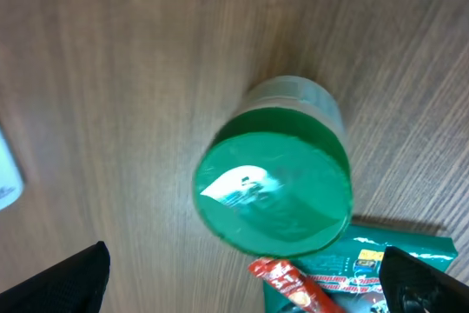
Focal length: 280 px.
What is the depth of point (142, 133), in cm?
21.7
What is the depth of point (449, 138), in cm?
16.6
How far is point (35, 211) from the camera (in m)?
0.302
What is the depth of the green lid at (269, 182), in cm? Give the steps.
Real size ≈ 6.0 cm
Opposite edges: (194, 182), (349, 182)
Size in pixels = 349 − 194 = 155 px
Distance = focal length × real size ÷ size in pixels = 280 × 6.0 ÷ 155 = 10.8 cm
